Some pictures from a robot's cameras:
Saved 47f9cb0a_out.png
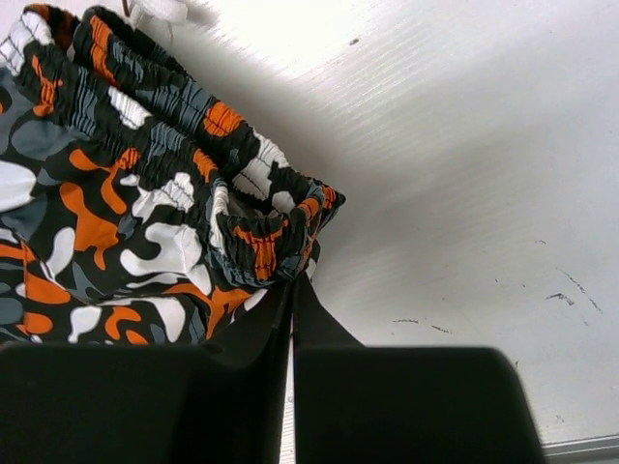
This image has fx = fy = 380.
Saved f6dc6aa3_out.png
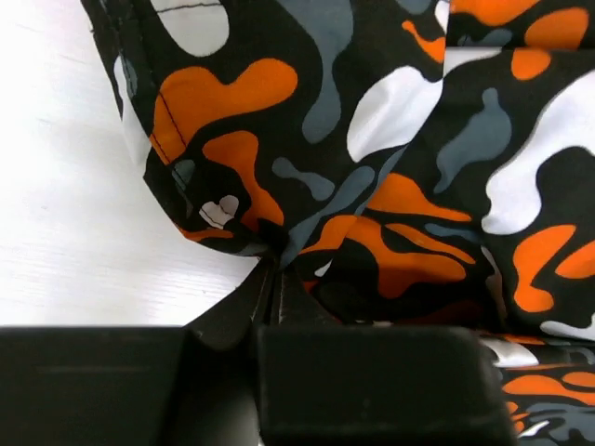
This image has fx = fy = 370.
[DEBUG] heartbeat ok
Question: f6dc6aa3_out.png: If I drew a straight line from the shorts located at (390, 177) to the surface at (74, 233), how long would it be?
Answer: My estimate is 156 mm.

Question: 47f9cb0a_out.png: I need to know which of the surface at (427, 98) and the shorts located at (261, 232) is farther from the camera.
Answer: The surface at (427, 98) is further.

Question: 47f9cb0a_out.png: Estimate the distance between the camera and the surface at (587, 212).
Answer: Estimated at 188 mm.

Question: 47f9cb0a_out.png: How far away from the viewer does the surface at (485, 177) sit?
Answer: Roughly 188 mm from the viewpoint.

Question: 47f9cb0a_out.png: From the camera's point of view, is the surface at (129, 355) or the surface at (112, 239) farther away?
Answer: The surface at (112, 239) is further away.

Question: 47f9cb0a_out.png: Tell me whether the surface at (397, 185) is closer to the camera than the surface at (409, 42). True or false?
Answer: False

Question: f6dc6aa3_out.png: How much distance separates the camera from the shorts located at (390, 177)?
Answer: About 130 mm.

